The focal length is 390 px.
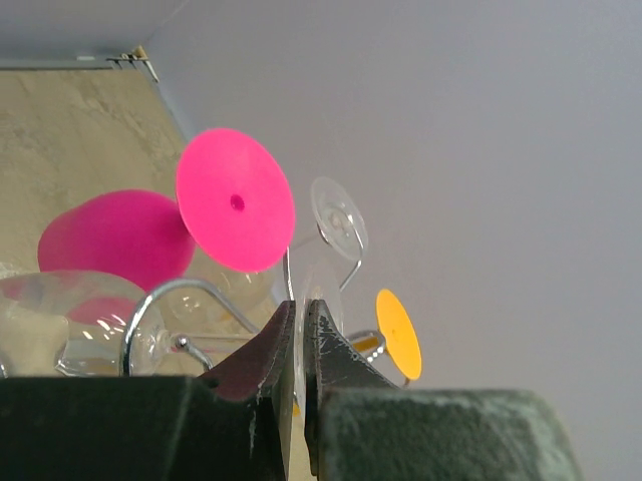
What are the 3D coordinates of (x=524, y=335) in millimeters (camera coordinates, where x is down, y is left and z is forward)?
(149, -323, 631)

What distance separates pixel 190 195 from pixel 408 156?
0.46 meters

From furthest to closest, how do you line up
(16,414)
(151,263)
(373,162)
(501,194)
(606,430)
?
(606,430), (373,162), (501,194), (151,263), (16,414)

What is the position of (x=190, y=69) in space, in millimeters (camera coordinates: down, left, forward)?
(-290, 226, 644)

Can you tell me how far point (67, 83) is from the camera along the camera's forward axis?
1.671 ft

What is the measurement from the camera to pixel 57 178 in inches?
18.10

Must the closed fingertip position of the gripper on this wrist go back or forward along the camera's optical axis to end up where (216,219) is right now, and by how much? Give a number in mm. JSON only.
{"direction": "forward", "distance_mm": 33}

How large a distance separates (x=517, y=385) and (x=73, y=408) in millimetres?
766

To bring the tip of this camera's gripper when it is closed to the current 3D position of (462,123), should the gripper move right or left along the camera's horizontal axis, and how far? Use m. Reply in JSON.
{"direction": "right", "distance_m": 0.199}

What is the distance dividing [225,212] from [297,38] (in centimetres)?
47.7

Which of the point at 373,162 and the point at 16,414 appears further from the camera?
the point at 373,162

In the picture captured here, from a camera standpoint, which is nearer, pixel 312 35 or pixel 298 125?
pixel 312 35

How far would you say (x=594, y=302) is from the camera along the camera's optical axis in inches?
22.56

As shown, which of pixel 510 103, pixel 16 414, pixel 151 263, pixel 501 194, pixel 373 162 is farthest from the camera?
pixel 373 162

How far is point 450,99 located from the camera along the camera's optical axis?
0.53 m

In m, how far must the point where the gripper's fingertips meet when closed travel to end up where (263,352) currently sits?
0.06

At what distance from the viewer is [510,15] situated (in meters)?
0.47

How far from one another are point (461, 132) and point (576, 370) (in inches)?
16.79

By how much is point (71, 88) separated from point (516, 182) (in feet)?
2.03

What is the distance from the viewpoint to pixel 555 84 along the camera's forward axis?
487mm

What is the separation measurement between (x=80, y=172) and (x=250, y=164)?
393mm

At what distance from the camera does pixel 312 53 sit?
1.871 feet

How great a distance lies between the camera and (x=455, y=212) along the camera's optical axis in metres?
0.59

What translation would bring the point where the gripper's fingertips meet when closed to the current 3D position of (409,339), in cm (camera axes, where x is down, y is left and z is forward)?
(5.6, -7.9, 18.4)

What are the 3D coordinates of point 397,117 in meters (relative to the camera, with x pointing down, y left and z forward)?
(-0.184, -0.104, 0.566)

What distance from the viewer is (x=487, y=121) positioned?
52.9 centimetres

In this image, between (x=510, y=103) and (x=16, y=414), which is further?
(x=510, y=103)
